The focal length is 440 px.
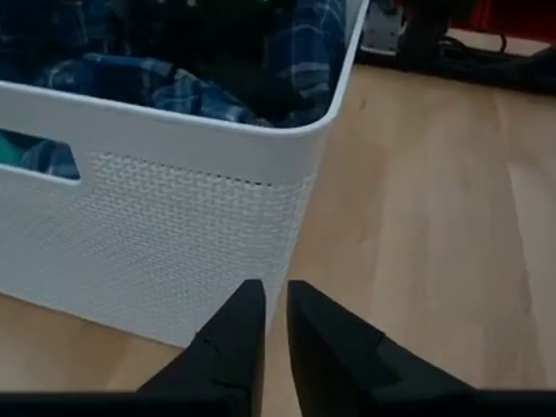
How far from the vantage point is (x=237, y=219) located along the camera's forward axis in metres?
0.197

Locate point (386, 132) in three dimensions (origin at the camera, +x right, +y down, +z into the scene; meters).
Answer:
(0.131, -0.093, 0.557)

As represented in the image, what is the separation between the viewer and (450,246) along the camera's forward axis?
0.428m

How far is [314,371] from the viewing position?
3.16 inches

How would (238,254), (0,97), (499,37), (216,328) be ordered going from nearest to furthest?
(216,328), (0,97), (238,254), (499,37)

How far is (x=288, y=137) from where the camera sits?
0.515 ft

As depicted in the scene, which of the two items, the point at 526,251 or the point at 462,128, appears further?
the point at 462,128

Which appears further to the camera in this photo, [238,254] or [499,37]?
[499,37]

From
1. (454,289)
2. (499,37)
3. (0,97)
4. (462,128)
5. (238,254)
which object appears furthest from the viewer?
(499,37)

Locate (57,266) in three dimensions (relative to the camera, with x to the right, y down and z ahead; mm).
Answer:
(-144, 38, 274)

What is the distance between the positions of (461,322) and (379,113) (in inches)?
12.09

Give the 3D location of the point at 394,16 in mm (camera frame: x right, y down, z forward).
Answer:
(178, -296, 707)

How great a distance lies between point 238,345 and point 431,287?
1.157 feet

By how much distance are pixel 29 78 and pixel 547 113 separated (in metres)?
0.623

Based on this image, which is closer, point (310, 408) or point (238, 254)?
point (310, 408)

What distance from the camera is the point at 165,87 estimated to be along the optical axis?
0.249m

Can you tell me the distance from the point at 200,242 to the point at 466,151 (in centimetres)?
42.6

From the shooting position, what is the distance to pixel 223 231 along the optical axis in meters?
0.205

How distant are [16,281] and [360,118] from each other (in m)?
0.432

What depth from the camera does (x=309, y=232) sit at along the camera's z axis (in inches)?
16.62

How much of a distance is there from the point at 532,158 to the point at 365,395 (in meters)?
0.569

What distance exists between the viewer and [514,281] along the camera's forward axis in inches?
15.91

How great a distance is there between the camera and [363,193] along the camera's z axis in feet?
1.543
